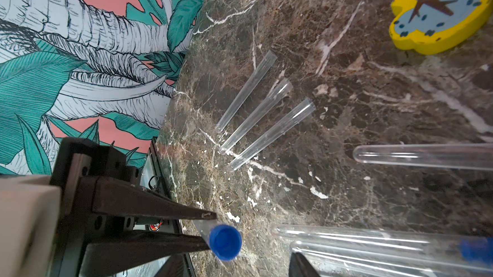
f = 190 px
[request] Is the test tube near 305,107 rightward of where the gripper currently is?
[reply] yes
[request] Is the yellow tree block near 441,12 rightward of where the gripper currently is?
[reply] yes
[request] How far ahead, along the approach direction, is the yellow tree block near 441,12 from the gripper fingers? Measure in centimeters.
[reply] about 9.3 cm
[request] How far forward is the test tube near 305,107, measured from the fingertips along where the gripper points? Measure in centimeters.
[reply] about 14.1 cm
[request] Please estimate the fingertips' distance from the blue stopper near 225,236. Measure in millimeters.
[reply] about 13 mm
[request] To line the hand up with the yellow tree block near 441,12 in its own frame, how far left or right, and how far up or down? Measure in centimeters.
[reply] right: 14.0 cm; up: 11.2 cm
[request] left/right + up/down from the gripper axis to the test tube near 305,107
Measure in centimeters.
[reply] right: 7.6 cm; up: 4.0 cm
